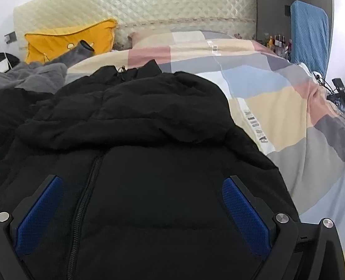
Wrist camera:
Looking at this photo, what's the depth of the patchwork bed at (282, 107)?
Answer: 48.6 centimetres
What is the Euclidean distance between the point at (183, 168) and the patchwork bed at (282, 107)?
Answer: 38.9 centimetres
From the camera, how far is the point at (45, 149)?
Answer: 31.6 centimetres
